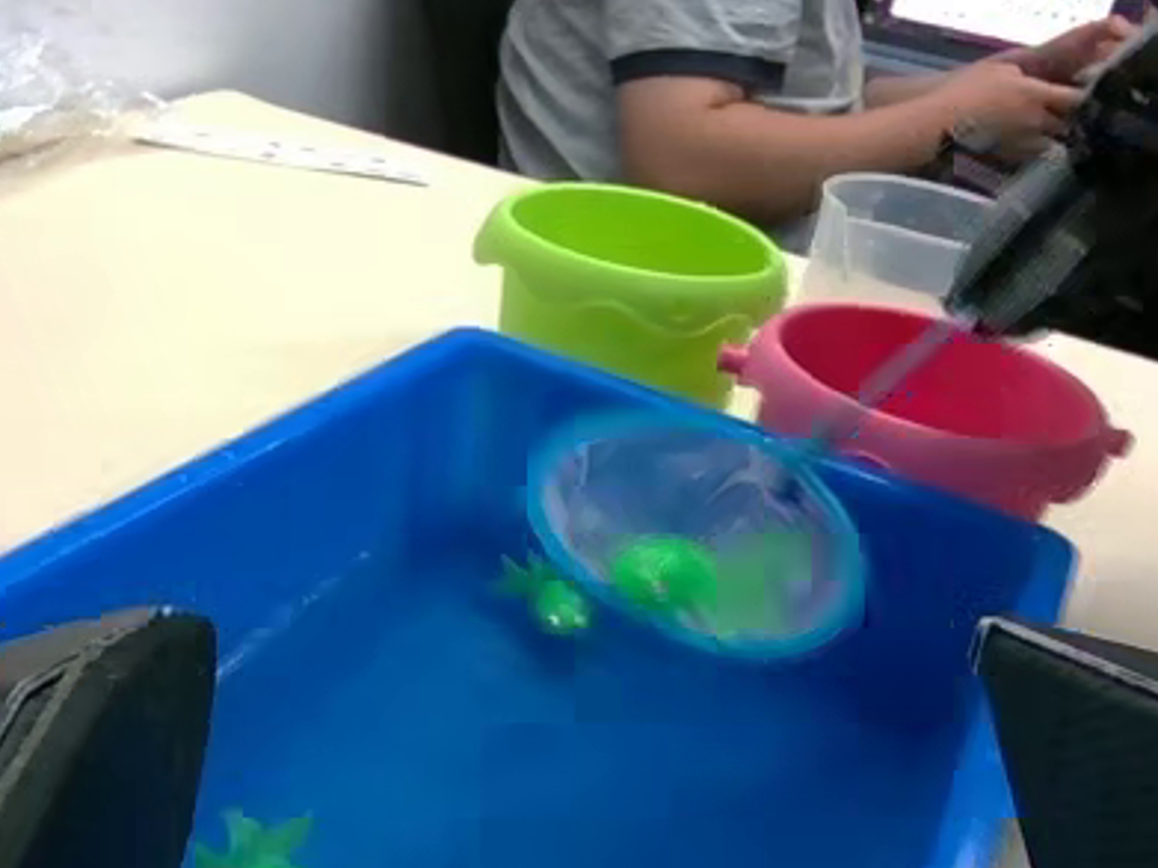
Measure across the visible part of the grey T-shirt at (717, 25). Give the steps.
Actual size ≈ 28.3 cm
Endpoints: (510, 25), (857, 25)
Size in the image = 857 - 510 = 347 px
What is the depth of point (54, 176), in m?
0.62
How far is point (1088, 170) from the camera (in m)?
0.30
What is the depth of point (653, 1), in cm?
84.6
